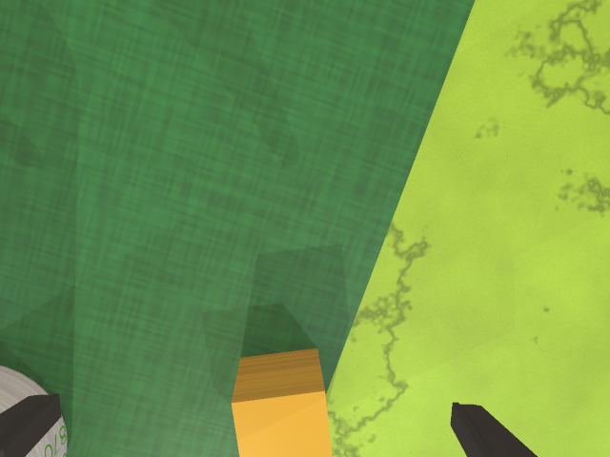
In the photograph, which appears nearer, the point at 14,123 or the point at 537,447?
the point at 14,123

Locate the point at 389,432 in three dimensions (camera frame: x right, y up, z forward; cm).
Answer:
(4.1, -10.0, 21.1)

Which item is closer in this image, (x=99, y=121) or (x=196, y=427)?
(x=99, y=121)

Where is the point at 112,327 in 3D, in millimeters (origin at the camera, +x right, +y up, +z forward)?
(-86, -44, 193)

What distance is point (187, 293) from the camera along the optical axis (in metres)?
0.19

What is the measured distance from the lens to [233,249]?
18.9 cm

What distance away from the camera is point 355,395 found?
0.677 ft

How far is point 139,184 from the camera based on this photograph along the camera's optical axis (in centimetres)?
18.2

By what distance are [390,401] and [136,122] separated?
17.1 centimetres

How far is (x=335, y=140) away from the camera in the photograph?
18.3cm

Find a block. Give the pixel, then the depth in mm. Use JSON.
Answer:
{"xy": [281, 406], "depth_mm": 165}

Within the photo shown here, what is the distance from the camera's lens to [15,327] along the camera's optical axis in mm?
190

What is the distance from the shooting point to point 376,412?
209mm

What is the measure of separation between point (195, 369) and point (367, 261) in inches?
3.67

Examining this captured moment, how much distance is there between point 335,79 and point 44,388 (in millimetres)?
189

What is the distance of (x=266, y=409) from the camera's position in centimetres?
16.5

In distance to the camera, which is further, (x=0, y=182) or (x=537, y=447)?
(x=537, y=447)

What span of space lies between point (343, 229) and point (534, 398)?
12.8 cm
